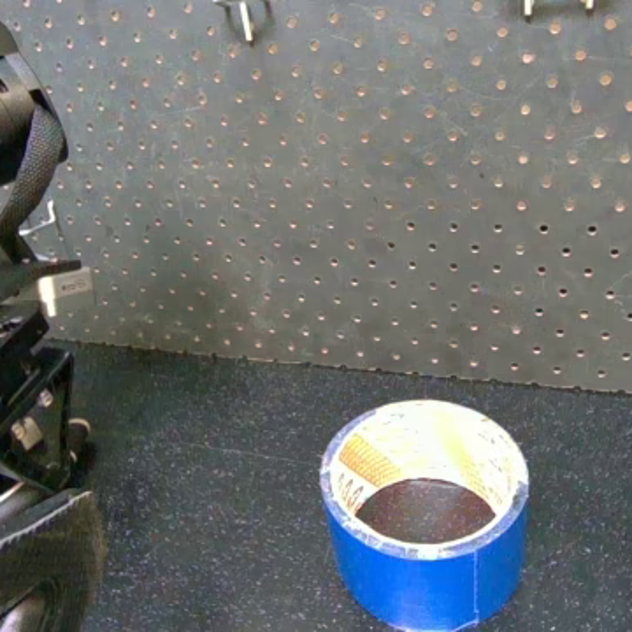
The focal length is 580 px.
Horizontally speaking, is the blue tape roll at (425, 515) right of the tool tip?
yes
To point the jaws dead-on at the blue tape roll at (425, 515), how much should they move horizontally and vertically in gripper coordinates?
2.4cm to the right, then 15.0cm down.
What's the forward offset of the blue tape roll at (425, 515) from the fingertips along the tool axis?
13.6cm.
